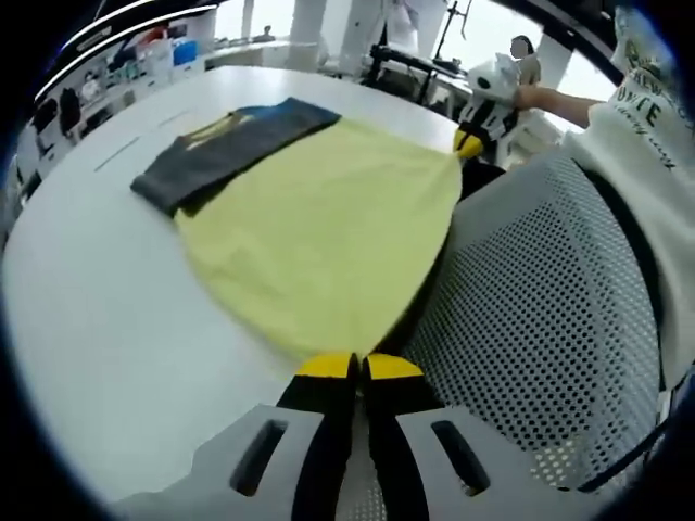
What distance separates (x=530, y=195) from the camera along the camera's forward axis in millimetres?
126

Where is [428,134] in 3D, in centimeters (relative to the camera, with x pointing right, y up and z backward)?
(14.6, 25.2, -41.2)

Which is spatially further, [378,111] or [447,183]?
[378,111]

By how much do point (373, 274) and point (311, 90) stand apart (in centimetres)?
53.9

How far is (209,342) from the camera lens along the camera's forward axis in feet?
0.443

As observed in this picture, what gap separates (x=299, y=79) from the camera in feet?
1.728

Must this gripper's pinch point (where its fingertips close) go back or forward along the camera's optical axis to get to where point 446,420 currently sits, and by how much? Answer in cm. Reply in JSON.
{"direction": "back", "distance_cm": 7.1}

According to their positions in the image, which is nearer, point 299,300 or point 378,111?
point 299,300

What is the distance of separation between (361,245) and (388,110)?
1.415 feet

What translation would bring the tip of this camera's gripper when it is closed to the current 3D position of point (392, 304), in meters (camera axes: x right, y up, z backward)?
(0.026, 0.018, -0.029)

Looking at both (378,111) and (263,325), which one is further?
(378,111)

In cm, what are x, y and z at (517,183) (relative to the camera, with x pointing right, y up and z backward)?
(12.4, 5.6, -14.1)

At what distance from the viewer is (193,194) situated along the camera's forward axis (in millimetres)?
205

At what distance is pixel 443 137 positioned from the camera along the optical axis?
423 mm

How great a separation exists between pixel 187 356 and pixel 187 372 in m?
0.013

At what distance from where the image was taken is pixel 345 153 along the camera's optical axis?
28.7 centimetres

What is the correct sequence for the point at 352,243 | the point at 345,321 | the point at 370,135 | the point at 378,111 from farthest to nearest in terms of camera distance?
the point at 378,111 → the point at 370,135 → the point at 352,243 → the point at 345,321

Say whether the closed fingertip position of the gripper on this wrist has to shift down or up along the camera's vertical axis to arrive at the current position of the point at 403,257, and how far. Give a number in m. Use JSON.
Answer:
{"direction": "up", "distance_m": 0.049}

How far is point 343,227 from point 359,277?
5.4 cm

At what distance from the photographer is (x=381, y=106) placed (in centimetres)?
46.0

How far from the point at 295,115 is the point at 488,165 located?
103.9 cm

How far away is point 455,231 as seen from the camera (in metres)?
0.192

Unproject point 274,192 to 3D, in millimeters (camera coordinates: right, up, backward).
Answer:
(-87, 67, -225)

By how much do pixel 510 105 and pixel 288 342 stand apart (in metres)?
0.419

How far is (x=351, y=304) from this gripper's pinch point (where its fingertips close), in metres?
0.033

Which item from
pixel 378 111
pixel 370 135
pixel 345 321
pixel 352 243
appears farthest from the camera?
pixel 378 111

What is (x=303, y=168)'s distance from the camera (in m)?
0.256
